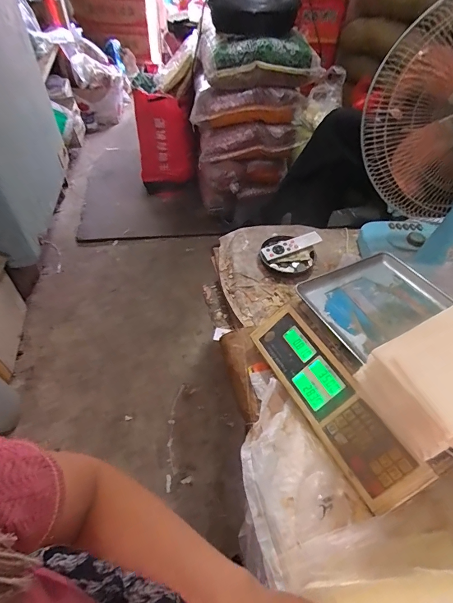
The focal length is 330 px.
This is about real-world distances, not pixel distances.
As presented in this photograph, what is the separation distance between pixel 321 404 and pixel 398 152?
556mm

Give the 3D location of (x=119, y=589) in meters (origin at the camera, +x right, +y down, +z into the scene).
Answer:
(-0.136, 0.367, 0.425)

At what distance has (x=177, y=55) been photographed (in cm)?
151.7

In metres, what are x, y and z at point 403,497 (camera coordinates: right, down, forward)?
(0.226, 0.252, 0.429)

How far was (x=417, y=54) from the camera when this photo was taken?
24.04 inches

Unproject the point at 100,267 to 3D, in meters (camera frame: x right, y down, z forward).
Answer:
(-0.548, -0.146, 1.454)

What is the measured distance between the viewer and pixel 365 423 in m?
0.474

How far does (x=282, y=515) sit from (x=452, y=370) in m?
0.288

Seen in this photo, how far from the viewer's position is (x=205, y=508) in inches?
34.30

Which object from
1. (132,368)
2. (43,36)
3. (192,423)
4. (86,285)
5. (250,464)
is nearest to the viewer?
(250,464)

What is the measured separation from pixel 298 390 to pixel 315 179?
2.747 feet

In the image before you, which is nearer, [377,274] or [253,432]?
[253,432]

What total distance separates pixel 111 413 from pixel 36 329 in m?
0.460

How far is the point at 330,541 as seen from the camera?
1.394ft

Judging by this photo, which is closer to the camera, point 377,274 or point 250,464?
point 250,464

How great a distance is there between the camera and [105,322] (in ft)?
4.147

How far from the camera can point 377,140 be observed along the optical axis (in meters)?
0.706

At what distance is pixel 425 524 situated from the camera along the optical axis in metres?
0.434

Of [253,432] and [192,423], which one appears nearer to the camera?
[253,432]

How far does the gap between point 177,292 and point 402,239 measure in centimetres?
84.5

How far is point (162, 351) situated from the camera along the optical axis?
3.928 feet

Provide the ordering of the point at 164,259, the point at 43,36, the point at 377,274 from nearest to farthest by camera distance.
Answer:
the point at 377,274, the point at 164,259, the point at 43,36

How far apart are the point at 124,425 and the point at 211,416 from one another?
0.265 meters
